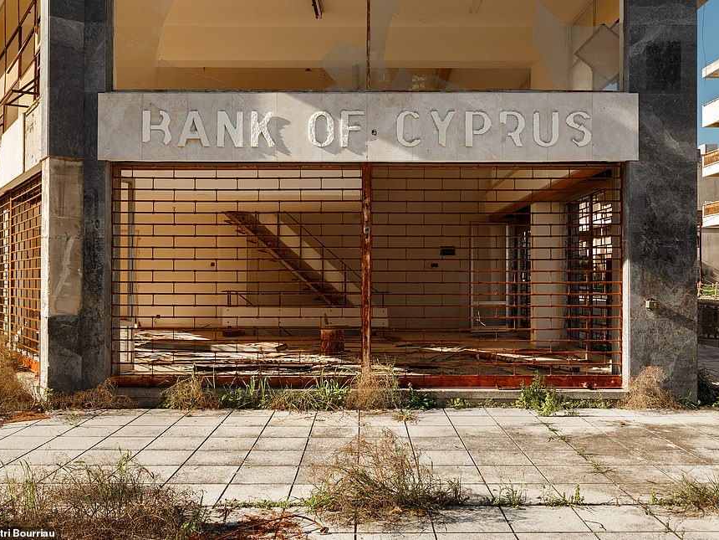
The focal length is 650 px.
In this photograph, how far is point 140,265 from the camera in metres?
17.4

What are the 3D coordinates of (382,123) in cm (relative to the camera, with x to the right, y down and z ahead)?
(30, -189, 835)

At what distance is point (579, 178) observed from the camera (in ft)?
32.6

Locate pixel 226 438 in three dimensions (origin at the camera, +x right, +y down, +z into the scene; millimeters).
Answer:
(-1372, 1730, 6671)

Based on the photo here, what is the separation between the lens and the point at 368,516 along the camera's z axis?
449cm

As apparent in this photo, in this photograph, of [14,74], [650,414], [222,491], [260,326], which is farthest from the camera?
[260,326]

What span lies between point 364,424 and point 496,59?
7.20m

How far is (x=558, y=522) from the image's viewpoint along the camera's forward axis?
173 inches

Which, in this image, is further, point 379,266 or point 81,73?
point 379,266

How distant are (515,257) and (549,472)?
40.9 ft

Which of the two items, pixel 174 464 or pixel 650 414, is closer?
pixel 174 464

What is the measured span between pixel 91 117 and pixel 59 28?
1.19m

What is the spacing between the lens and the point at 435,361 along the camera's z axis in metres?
11.9

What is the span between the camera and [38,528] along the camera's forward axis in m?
3.85

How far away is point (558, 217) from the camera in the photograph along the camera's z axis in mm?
13567

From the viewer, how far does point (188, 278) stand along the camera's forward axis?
64.8 feet

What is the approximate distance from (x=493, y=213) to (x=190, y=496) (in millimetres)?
13281

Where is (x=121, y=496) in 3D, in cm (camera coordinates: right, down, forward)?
(-154, 147, 420)

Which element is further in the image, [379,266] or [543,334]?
[379,266]

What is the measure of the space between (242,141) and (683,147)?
5648 mm

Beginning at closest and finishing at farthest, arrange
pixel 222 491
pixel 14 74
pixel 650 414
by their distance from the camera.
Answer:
pixel 222 491 → pixel 650 414 → pixel 14 74

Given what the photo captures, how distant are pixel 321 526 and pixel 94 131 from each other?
6181 millimetres

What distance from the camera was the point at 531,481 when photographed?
521 centimetres
